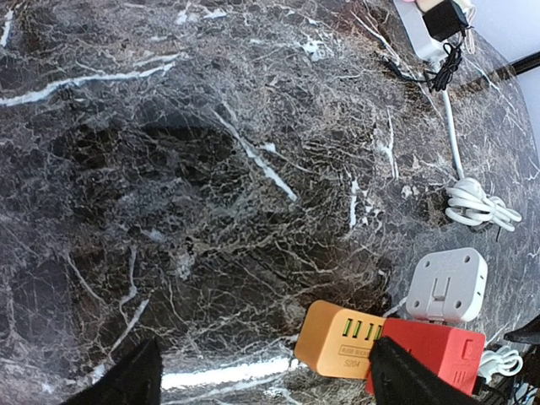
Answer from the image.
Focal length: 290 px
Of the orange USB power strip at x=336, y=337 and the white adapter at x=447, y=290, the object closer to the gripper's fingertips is the orange USB power strip.
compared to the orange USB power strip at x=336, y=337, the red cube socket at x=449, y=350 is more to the right in this shot.
